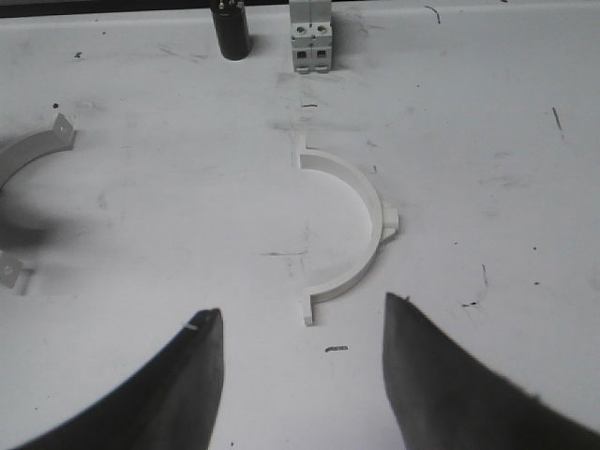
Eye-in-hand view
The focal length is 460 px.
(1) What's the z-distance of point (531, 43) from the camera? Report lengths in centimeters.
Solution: 44.0 centimeters from the camera.
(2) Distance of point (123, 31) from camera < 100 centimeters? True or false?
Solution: True
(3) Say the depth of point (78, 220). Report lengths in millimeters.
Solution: 371 millimeters.
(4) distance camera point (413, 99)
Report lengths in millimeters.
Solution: 416 millimeters or so.
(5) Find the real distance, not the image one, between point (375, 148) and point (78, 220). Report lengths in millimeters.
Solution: Roughly 250 millimeters.
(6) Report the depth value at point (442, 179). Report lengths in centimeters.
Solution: It's roughly 37.5 centimeters from the lens.
